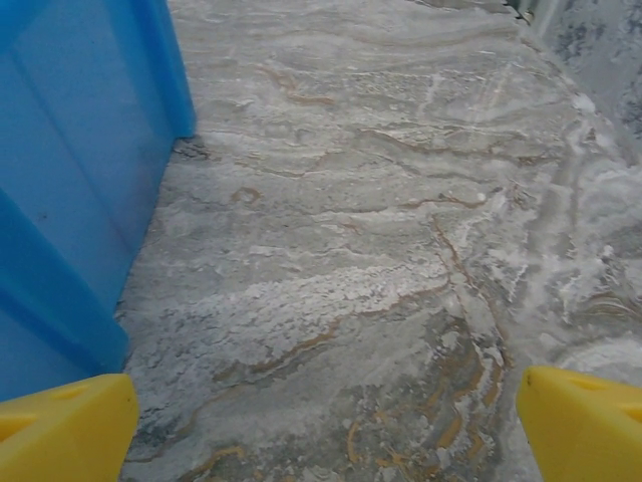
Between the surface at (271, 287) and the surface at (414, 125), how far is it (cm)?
14.2 cm.
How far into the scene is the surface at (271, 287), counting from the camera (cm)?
17.2 cm.
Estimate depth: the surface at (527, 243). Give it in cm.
19.1 cm.
